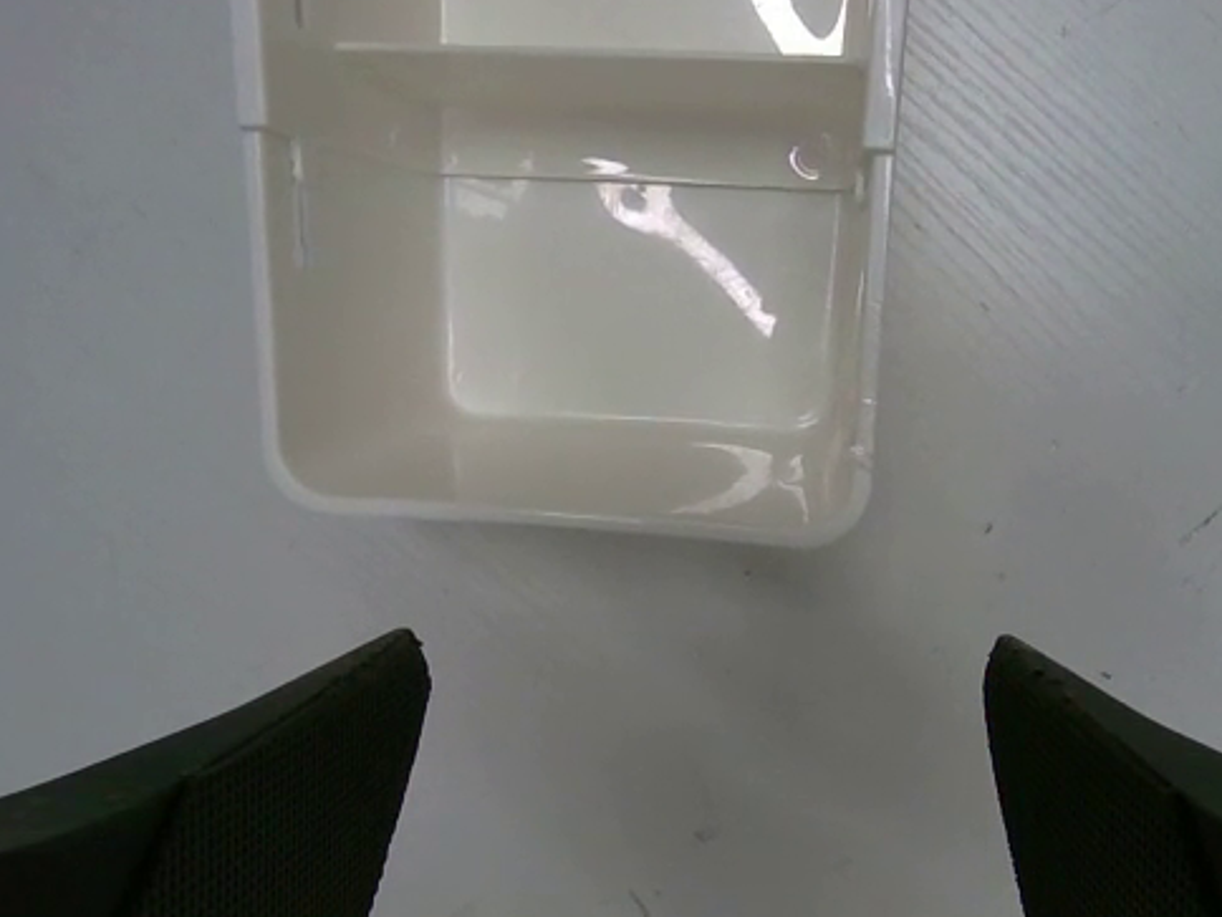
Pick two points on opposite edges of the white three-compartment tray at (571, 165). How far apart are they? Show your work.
Real span ≈ 14.3 cm
Opposite edges: (256, 234), (887, 234)
Span in the image = 887 − 256 = 631 px
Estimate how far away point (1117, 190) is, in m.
0.291
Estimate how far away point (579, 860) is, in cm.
35.5
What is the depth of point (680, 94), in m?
0.264
